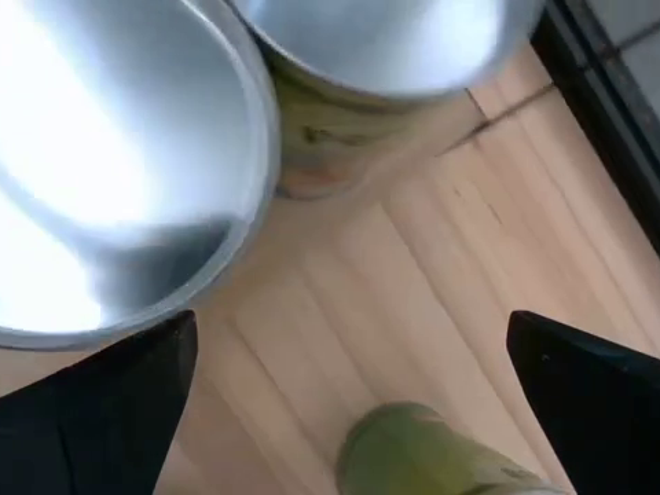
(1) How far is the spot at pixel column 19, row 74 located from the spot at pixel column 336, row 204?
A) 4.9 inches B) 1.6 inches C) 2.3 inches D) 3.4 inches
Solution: A
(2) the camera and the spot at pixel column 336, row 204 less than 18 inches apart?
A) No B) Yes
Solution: B
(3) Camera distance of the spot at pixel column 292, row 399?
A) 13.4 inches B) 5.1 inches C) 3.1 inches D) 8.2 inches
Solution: D
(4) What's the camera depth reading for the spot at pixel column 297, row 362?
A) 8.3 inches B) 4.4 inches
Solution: A
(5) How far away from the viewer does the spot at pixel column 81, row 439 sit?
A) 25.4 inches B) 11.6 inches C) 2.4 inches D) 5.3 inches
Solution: C
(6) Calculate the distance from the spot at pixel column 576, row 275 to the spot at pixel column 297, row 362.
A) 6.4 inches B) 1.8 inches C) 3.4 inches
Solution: A
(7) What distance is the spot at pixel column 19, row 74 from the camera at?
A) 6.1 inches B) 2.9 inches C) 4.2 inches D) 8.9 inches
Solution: B
